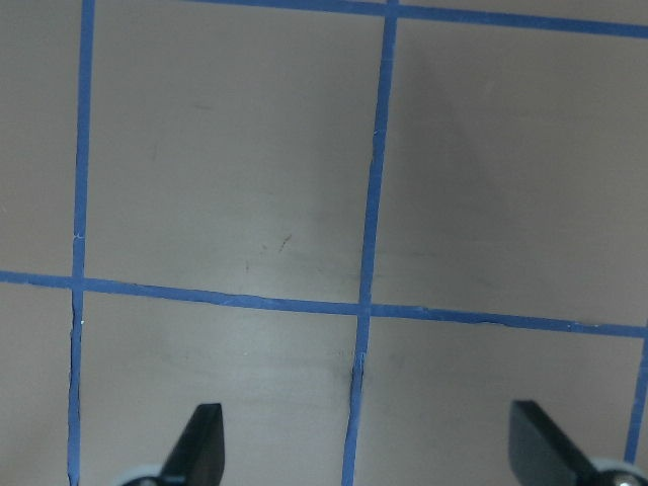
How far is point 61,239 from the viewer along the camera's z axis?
0.39 metres

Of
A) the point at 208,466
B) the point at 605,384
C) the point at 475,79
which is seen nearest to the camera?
the point at 208,466

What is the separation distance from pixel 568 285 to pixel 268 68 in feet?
0.99

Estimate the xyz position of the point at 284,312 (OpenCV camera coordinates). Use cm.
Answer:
(-3.7, 5.9, 39.4)

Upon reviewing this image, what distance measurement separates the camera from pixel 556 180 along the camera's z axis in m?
0.38

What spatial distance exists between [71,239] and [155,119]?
0.12 metres

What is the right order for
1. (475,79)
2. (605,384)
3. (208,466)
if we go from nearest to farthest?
(208,466), (475,79), (605,384)

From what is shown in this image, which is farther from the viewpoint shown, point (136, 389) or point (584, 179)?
point (136, 389)

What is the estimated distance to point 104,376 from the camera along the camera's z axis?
0.40 metres

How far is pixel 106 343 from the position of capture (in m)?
0.40

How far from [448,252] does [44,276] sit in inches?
13.35

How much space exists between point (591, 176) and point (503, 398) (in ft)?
0.65

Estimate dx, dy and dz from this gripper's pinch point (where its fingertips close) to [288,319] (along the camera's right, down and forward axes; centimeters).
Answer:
(-4.6, 0.7, 23.4)

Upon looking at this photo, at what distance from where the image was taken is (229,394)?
40.2cm

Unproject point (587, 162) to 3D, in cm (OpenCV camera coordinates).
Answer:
(20.9, -6.4, 37.7)

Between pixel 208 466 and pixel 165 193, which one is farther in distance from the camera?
pixel 165 193

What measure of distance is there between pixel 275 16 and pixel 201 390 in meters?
0.31

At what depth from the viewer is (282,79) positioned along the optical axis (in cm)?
37.3

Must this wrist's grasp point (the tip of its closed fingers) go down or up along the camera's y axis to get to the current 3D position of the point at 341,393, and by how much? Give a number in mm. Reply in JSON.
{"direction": "down", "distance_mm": 71}

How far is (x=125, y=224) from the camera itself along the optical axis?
0.39 m

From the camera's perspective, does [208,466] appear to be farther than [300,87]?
No

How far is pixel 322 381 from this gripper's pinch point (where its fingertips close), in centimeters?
24.7

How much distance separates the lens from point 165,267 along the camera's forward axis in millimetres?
391

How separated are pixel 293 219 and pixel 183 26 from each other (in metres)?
0.17

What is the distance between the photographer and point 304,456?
40.7cm

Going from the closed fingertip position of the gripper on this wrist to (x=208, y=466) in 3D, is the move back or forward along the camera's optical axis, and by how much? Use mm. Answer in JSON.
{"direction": "back", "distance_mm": 33}

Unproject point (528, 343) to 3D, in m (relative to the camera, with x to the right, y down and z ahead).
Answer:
(0.168, 0.085, 0.393)
